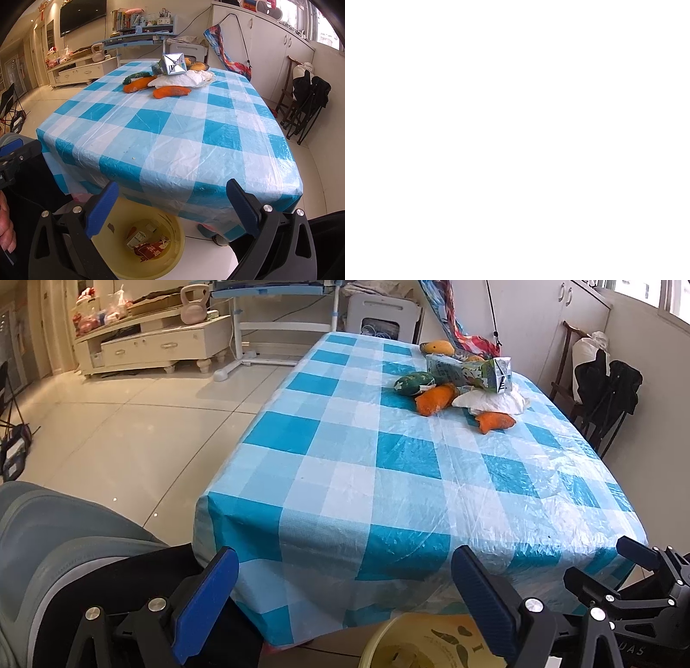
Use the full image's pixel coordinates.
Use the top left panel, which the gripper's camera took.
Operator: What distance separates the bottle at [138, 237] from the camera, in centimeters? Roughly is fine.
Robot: approximately 35 centimeters
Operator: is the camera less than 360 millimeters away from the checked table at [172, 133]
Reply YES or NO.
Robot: YES
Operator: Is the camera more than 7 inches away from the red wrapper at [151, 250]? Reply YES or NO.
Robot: YES
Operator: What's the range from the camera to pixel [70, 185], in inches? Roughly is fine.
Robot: approximately 9 inches
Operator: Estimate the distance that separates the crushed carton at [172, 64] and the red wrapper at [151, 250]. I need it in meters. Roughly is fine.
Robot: approximately 0.51 meters
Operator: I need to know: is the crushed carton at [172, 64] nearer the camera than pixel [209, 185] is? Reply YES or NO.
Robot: NO
